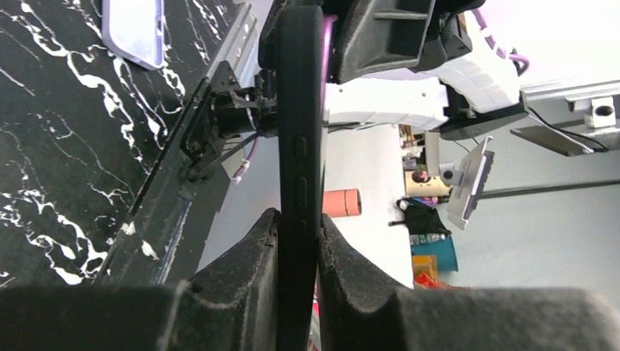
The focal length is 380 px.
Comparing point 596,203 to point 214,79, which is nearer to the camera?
point 214,79

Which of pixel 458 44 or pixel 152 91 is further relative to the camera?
pixel 152 91

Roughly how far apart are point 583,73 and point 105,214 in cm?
86.2

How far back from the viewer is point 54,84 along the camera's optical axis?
0.958 feet

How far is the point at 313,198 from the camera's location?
0.341 feet

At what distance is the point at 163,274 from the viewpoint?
1.284ft

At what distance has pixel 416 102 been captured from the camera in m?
0.51

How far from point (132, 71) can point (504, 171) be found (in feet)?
10.64

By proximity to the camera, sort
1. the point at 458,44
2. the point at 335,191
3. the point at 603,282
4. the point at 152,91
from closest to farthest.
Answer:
the point at 458,44 → the point at 152,91 → the point at 335,191 → the point at 603,282

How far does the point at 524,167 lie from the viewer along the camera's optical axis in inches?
121.35

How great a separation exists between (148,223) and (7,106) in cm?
16.8

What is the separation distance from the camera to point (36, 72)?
0.911ft

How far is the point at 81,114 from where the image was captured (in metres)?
0.31

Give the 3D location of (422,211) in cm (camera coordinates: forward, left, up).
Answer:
(284.0, -84.3, -27.0)

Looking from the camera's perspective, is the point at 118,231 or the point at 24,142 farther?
the point at 118,231

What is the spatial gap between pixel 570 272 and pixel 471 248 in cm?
64.4

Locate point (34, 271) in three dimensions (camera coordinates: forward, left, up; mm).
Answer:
(261, 196, -68)

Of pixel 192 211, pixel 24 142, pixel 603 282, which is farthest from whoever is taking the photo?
pixel 603 282

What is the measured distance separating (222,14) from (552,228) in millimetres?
2978

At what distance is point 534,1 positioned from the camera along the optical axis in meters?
0.64

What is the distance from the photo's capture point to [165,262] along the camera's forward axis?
399mm

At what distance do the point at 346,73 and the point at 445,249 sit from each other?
2778 mm

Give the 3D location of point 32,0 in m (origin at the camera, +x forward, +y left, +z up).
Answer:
(0.281, 0.215, 0.135)
